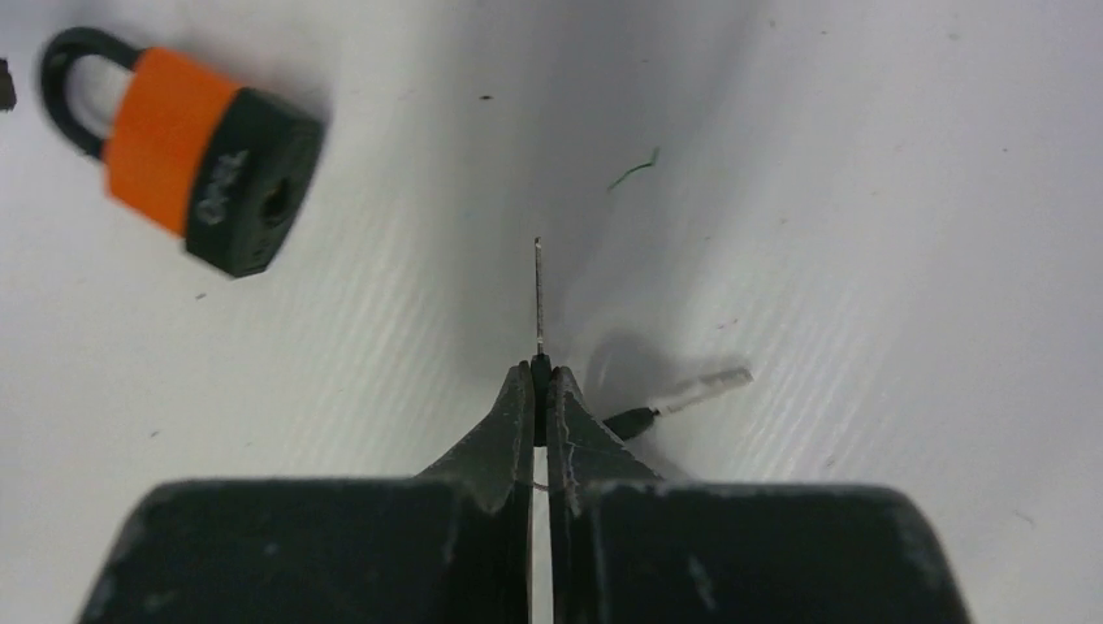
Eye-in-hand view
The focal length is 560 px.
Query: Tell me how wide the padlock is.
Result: 0.040 m
